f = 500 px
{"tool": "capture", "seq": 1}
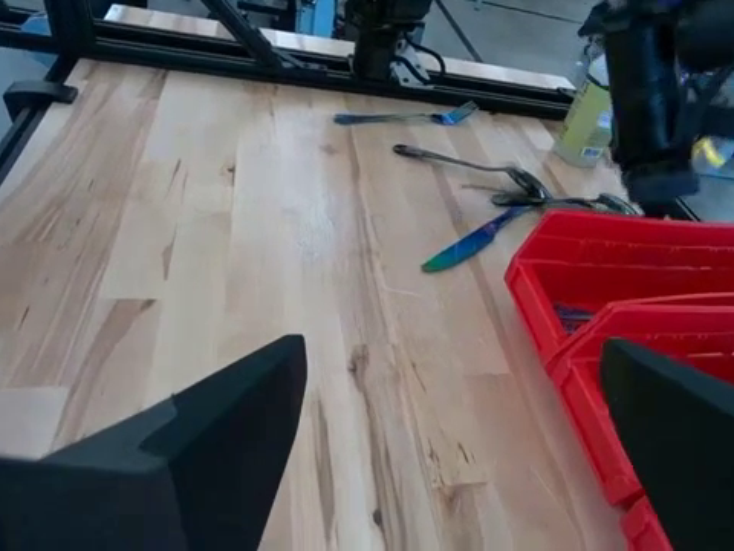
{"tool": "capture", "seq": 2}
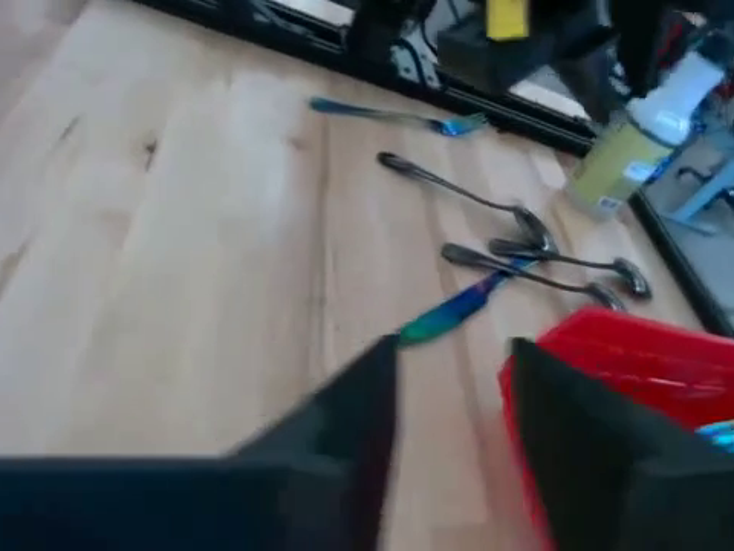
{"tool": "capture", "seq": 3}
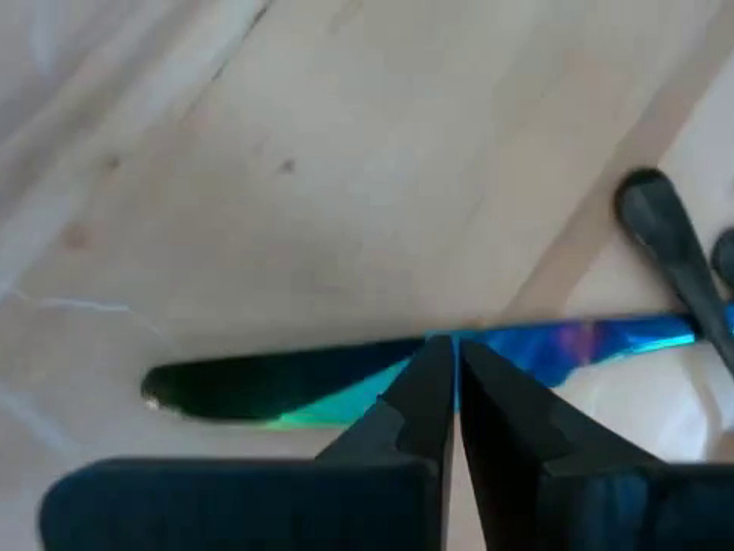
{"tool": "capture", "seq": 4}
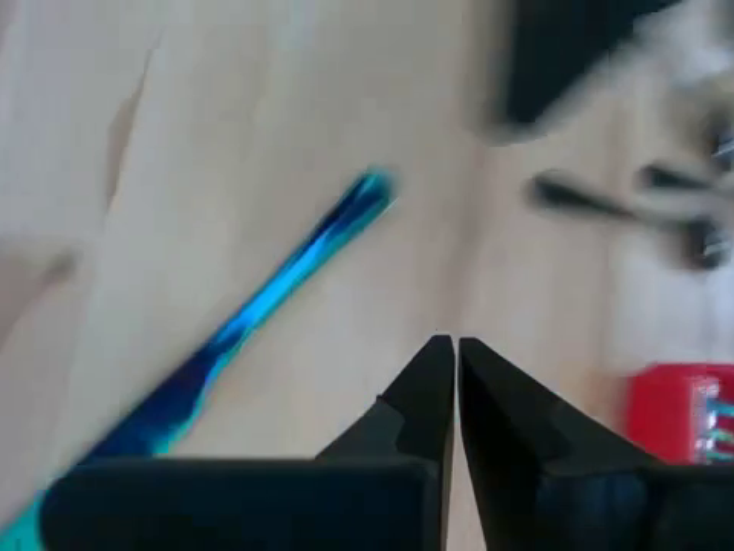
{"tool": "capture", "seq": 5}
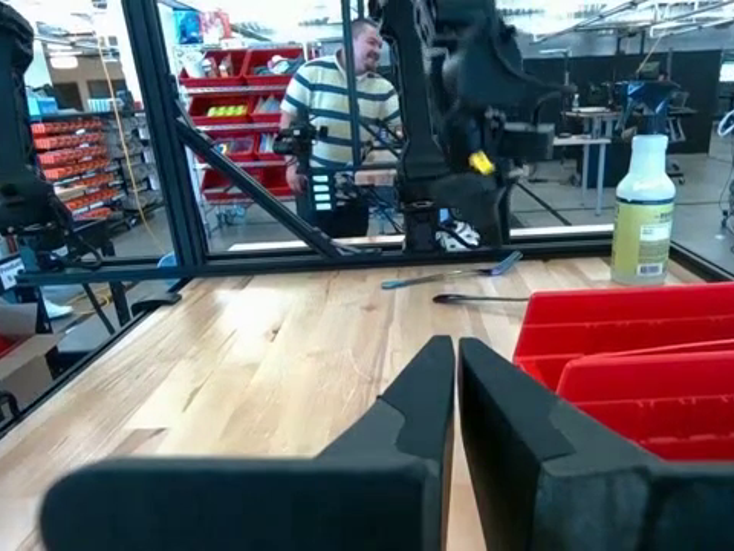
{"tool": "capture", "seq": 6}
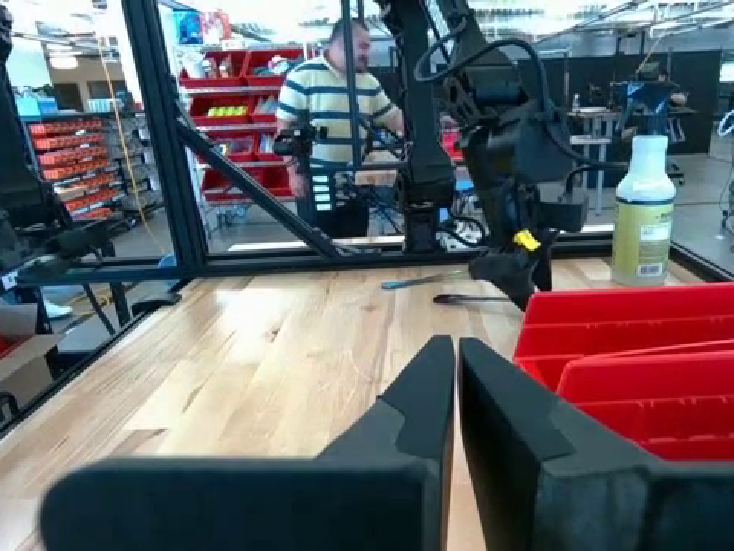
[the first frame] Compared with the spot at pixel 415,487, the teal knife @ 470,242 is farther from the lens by 18.0 cm.
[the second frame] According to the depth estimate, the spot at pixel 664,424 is 6.5 cm from the camera.
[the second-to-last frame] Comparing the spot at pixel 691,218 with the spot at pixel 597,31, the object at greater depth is the spot at pixel 597,31.
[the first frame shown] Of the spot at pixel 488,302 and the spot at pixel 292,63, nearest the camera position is the spot at pixel 488,302.
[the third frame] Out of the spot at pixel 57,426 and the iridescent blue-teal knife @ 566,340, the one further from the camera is the iridescent blue-teal knife @ 566,340.
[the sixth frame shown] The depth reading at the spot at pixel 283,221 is 75.7 cm.
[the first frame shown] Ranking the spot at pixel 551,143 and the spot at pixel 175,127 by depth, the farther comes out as the spot at pixel 551,143.
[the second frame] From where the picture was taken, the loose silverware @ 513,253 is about 44.3 cm away.
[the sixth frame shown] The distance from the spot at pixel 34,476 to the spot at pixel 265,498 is 44.0 cm.
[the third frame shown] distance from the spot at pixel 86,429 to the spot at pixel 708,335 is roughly 17.1 cm
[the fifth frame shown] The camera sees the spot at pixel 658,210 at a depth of 56.9 cm.
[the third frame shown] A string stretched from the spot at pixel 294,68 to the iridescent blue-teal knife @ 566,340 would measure 9.7 cm.
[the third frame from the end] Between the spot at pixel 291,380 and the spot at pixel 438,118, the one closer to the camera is the spot at pixel 291,380.
